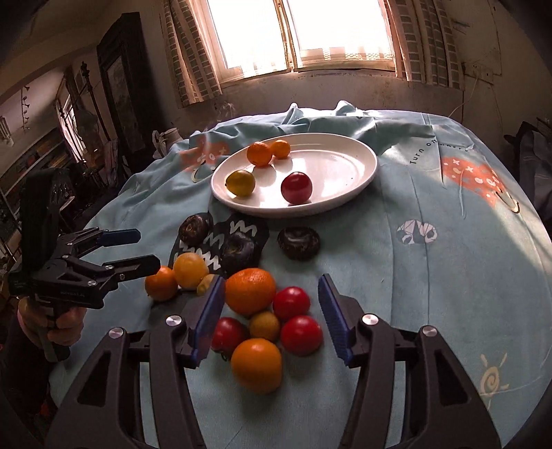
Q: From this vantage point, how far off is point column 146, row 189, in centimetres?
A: 40.6 centimetres
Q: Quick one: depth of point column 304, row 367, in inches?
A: 5.1 inches
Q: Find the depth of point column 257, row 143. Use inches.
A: 14.1 inches
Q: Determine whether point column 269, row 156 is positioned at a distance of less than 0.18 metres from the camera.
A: no
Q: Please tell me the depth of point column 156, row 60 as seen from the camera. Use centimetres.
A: 105.5 centimetres
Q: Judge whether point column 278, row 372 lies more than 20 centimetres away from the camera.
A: no
